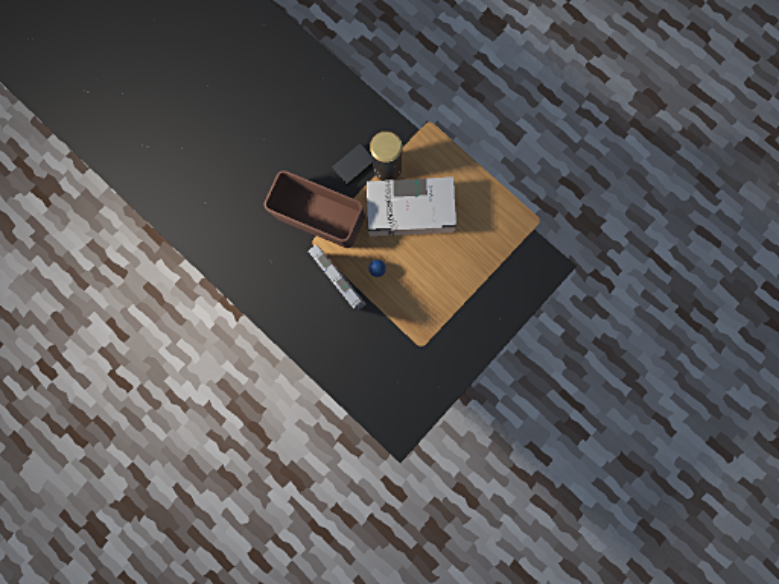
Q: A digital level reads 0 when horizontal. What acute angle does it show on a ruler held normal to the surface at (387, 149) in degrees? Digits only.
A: 89
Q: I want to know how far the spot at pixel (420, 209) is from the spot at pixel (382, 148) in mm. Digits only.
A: 151
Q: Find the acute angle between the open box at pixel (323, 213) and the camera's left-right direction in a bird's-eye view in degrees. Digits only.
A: 23
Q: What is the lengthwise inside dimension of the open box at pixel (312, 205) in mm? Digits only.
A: 193
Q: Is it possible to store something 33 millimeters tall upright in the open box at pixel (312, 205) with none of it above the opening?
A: Yes
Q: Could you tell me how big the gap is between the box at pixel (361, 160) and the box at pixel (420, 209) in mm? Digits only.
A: 38
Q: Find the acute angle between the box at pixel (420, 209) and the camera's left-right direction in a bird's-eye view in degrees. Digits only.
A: 3
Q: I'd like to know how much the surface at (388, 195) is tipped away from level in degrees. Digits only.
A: 0
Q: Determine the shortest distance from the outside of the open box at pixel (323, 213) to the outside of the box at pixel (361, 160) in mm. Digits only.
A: 43
